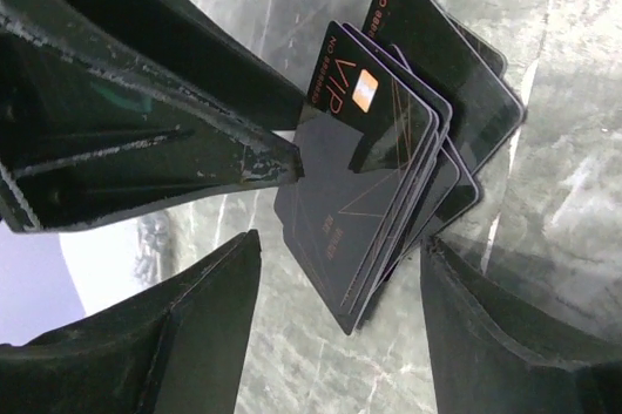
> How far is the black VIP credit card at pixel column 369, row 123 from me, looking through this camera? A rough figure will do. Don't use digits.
One hundred fifty-five millimetres
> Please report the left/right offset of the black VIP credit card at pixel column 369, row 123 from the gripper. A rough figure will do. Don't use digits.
Right: nine millimetres
